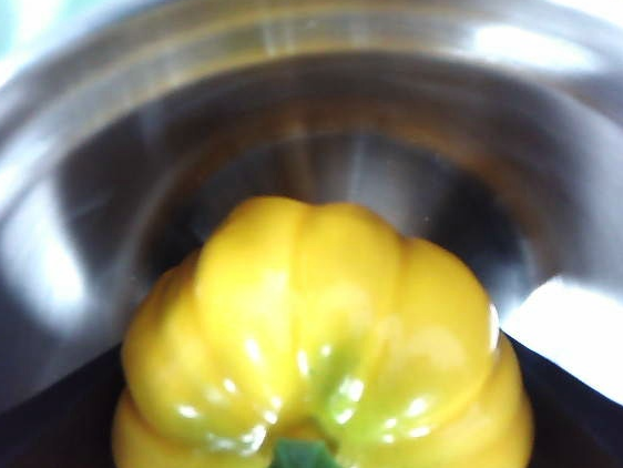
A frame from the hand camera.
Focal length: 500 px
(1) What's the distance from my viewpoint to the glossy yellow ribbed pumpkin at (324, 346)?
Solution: 7.2 centimeters
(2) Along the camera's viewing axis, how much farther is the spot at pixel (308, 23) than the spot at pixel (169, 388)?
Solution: 5.6 centimeters
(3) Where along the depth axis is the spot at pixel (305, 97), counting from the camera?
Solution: 11.5 centimeters
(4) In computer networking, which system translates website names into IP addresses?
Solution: The Domain Name System, or DNS, translates website names into IP addresses.
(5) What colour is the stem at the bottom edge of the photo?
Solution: The stem is green.
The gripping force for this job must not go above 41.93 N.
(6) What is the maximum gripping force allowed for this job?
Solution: The maximum gripping force allowed is 41.93 N.
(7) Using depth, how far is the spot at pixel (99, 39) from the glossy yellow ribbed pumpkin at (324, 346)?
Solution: 10.5 centimeters
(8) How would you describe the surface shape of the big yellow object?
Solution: It is smooth and glossy, with rounded lobes separated by grooves.
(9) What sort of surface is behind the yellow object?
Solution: Shiny, curved, silvery metal
